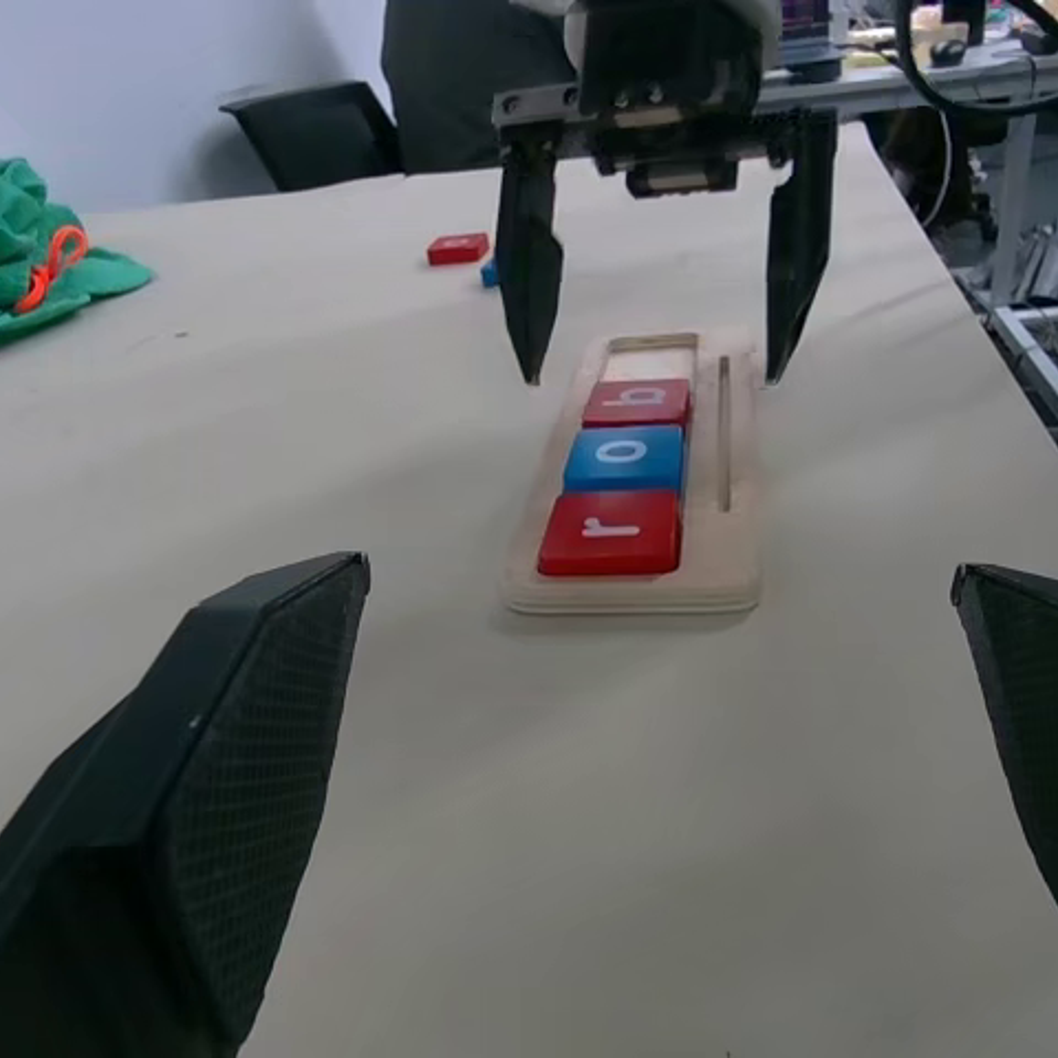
Looking at the picture, what's the actual width of the red block seen at 602,534? (Unit: millimetres) Roughly is fine. Just the number.
Answer: 32
Ranking the blue block seen at 635,457 and the wooden tray by distance from the camera, which comes out farther?
Answer: blue block
need distance the red block seen at 602,534 to the wooden tray seen at 715,578
(Unit: millimetres) Roughly is fine. Just the number.
Answer: 29
